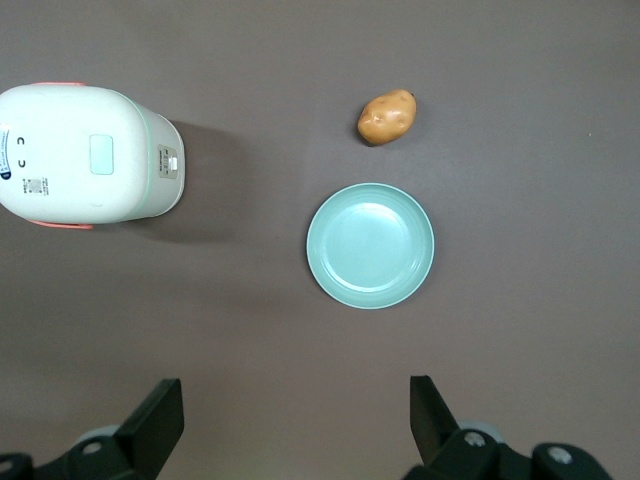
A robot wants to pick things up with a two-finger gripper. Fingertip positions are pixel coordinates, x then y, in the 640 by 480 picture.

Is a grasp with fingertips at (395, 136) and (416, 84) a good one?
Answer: No

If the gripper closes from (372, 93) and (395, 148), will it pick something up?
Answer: Yes

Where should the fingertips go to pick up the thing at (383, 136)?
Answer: [[376, 92], [397, 146]]

